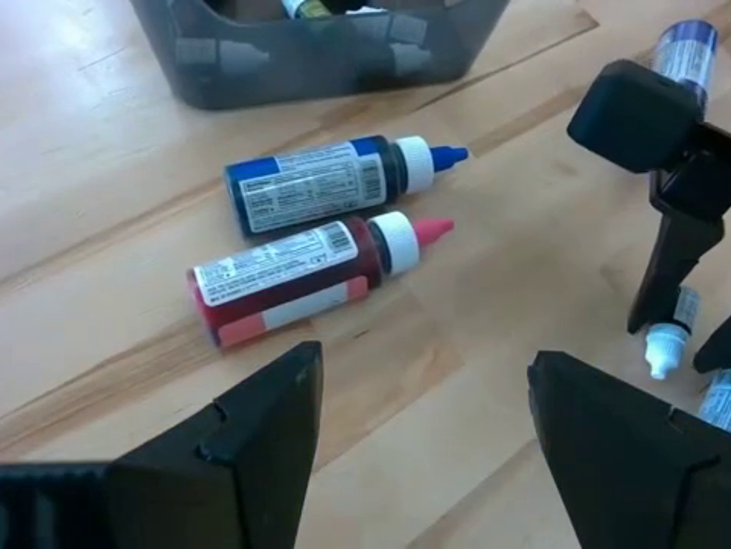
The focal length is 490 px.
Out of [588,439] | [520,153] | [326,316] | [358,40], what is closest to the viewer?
[588,439]

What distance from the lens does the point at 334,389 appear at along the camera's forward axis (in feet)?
0.702

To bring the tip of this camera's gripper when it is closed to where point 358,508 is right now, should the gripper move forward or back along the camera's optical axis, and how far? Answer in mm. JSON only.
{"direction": "forward", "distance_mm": 88}

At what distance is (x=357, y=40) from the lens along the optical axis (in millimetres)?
256

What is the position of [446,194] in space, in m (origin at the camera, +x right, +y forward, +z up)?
(0.044, 0.261, 0.043)

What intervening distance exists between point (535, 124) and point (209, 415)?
273 millimetres

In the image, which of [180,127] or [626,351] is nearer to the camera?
[626,351]

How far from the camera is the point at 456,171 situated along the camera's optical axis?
268 millimetres

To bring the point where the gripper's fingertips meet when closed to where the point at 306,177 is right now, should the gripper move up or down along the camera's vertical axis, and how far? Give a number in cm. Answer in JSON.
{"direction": "up", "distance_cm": 6.2}

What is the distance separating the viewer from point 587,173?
279 millimetres

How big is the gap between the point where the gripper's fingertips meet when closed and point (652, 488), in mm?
51

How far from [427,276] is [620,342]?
0.102 meters

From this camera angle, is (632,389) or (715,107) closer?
(632,389)

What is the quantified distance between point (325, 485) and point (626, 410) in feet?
0.498

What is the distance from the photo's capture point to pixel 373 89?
0.283 metres

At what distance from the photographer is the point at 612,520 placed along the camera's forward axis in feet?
0.242

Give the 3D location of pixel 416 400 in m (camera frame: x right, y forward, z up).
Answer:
(0.023, 0.216, -0.055)

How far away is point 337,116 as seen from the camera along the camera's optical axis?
0.273 m

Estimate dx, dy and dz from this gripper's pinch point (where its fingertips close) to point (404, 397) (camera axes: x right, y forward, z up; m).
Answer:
(0.003, 0.107, -0.034)

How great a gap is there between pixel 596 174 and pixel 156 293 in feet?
0.796

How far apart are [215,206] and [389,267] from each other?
0.092 metres

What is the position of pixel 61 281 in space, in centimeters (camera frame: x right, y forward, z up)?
(-13.2, 21.9, -0.3)

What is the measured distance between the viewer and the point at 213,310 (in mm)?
189

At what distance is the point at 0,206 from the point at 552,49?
0.322m

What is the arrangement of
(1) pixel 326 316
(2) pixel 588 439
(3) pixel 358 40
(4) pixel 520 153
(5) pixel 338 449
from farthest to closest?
(4) pixel 520 153 → (3) pixel 358 40 → (1) pixel 326 316 → (5) pixel 338 449 → (2) pixel 588 439

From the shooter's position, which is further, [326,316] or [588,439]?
[326,316]

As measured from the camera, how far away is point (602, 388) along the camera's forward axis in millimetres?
81
